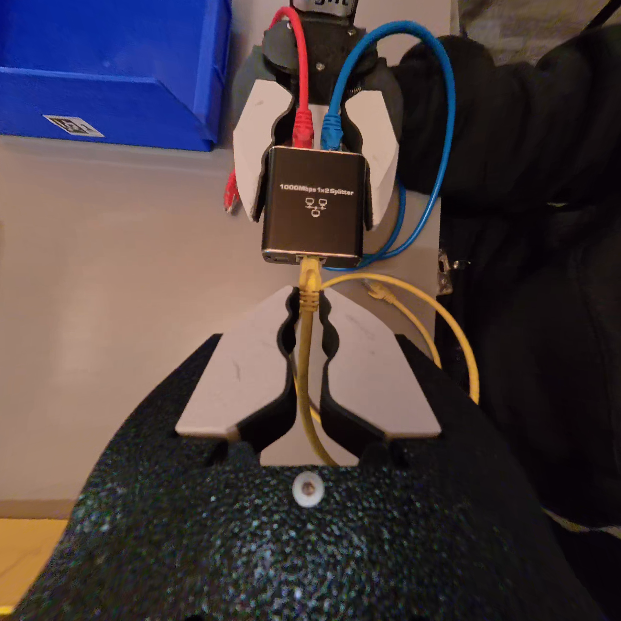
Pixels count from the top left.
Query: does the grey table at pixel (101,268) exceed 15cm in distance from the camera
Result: Yes.
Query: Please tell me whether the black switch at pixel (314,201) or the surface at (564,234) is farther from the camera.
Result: The surface at (564,234), I'd say.
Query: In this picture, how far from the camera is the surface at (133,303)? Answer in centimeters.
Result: About 29.6cm from the camera.
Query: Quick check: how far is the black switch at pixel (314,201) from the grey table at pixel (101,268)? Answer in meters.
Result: I'd say 0.292m.
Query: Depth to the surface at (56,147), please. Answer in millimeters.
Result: It's 303mm away.
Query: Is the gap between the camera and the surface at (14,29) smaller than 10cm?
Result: No.
